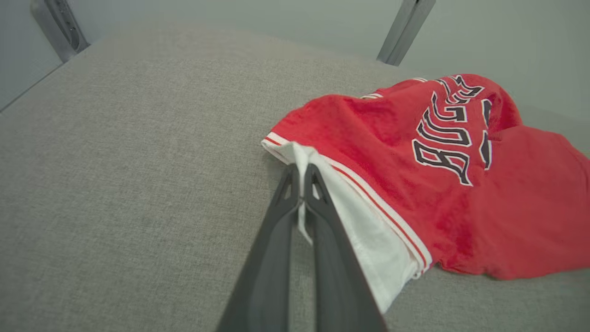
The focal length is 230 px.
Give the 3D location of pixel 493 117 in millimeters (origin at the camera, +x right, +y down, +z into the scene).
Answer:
(237, -49, 260)

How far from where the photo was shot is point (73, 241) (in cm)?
14.5

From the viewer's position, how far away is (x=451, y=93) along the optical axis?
0.813 ft

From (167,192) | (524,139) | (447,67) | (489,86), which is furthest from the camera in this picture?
(447,67)

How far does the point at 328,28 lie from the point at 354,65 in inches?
13.63

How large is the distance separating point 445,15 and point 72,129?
0.767 metres

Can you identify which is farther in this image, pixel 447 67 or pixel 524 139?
pixel 447 67

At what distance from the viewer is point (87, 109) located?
212mm

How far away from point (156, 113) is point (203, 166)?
0.272 feet

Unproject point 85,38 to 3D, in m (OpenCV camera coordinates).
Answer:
(-0.718, -0.409, 0.719)

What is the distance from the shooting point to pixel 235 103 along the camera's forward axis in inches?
9.59

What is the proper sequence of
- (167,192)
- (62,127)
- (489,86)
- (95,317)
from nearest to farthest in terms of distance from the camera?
(95,317) → (167,192) → (62,127) → (489,86)

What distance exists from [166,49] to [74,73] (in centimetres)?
10.8

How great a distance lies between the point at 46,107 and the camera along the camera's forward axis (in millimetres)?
210

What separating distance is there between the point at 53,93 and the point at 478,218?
17.42 inches

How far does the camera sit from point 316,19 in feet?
1.981

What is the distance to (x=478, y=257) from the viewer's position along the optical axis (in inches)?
7.03

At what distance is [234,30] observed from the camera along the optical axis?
0.356m

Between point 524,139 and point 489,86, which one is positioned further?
point 489,86

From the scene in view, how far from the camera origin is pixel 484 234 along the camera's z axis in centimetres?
19.0

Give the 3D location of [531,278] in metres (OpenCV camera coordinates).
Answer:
(0.207, 0.106, 0.183)

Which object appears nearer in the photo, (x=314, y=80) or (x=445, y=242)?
(x=445, y=242)

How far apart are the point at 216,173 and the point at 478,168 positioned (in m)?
0.248
